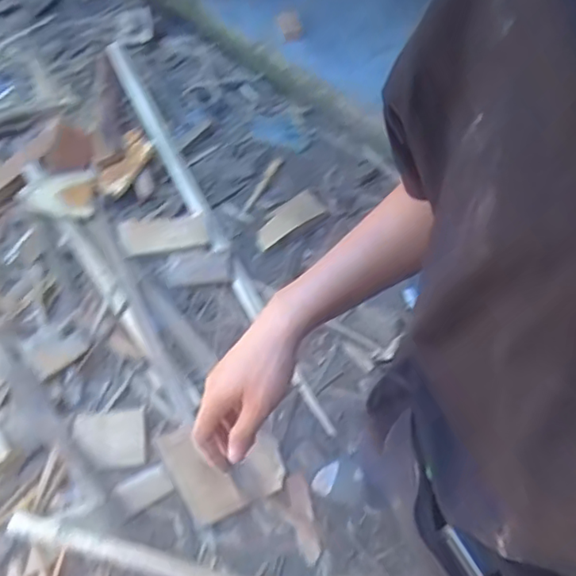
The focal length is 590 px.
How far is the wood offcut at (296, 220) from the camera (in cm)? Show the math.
Edges: (256, 243), (322, 203)
True size: about 24.8 cm
Size in the image = sqrt((322 - 256)^2 + (243 - 203)^2) = 77 px
Distance from the camera = focal length * true size / size in the image = 590 * 24.8 / 77 = 190.0 cm
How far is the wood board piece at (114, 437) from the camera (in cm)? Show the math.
Edges: (72, 435), (146, 435)
True size: about 18.2 cm
Size in the image = 146 - 72 = 74 px
Distance from the camera = focal length * true size / size in the image = 590 * 18.2 / 74 = 145.1 cm
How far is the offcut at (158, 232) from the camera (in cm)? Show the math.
Edges: (119, 239), (207, 230)
True size: about 26.8 cm
Size in the image = sqrt((207 - 119)^2 + (239 - 230)^2) = 88 px
Distance from the camera = focal length * true size / size in the image = 590 * 26.8 / 88 = 179.7 cm
